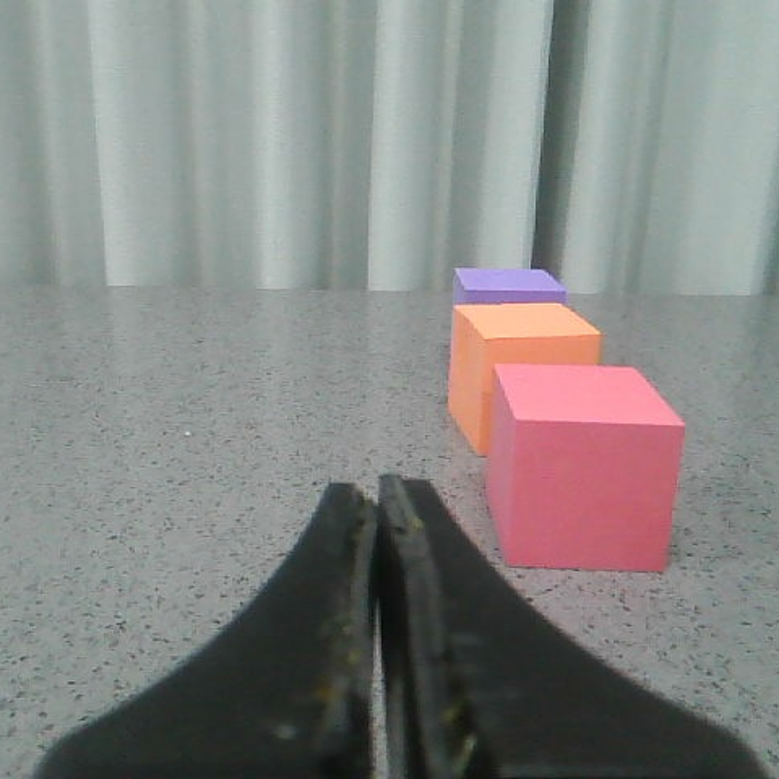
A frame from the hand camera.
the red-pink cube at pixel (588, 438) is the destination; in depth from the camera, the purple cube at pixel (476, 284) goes closer
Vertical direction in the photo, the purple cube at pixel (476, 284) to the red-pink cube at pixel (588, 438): down.
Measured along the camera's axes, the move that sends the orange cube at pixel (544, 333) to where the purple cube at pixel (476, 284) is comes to 2 centimeters to the left, 3 centimeters up and 10 centimeters forward.
